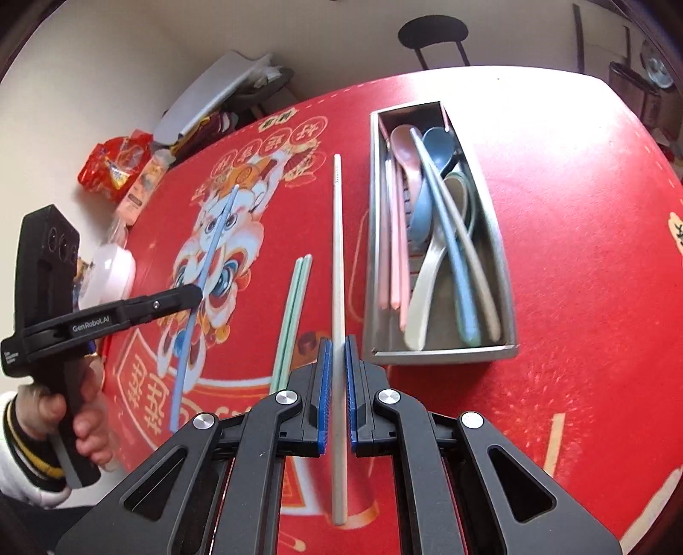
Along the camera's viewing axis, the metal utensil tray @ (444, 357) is 13.9 centimetres out.
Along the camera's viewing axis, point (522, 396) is 13.7 centimetres out.
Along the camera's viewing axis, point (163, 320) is 35.3 centimetres out.
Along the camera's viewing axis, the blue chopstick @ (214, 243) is 36.4 centimetres out.
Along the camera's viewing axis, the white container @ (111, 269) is 41.2 centimetres out.
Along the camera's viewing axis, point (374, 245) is 19.1 centimetres out.
